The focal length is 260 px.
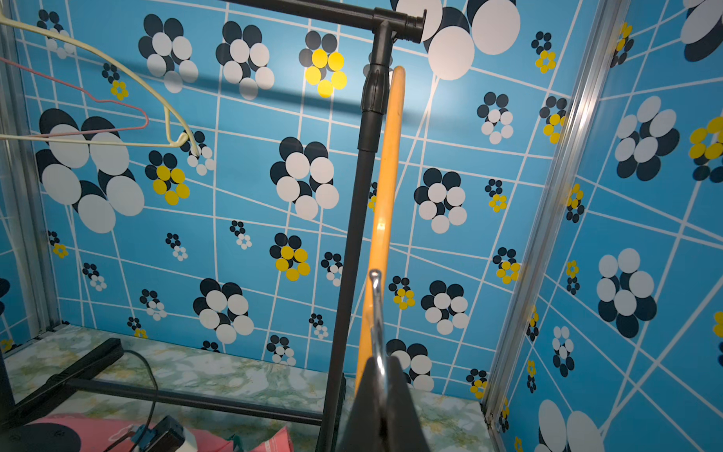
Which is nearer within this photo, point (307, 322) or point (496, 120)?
point (496, 120)

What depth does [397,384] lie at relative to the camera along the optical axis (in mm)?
78

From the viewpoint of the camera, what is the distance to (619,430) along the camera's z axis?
359 mm

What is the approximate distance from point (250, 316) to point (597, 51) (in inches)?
37.23

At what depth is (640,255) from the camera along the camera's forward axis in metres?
0.361

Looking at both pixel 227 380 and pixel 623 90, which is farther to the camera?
pixel 227 380

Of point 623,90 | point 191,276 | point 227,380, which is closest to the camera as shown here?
point 623,90

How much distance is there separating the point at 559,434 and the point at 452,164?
1.701 ft

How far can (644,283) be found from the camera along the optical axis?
1.148 feet

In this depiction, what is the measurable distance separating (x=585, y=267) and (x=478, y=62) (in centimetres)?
41.9

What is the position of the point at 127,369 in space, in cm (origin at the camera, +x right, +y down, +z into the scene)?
(-54.9, 31.5, 64.7)

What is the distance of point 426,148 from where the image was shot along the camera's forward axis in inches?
22.40

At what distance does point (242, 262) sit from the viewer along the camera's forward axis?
0.688 metres

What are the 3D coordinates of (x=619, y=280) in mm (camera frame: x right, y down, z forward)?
(401, 79, 387)

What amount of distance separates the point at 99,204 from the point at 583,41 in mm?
1141

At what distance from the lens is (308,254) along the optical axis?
0.663 meters

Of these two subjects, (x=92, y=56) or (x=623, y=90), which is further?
(x=92, y=56)

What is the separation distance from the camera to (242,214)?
25.79 inches

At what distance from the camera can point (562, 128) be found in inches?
20.73

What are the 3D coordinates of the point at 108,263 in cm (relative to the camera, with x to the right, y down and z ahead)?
(-66.9, 9.1, 72.8)

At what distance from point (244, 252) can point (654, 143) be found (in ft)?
2.658

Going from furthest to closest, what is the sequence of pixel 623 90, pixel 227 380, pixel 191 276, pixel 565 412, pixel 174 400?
pixel 191 276, pixel 227 380, pixel 174 400, pixel 565 412, pixel 623 90

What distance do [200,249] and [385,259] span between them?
70.9cm
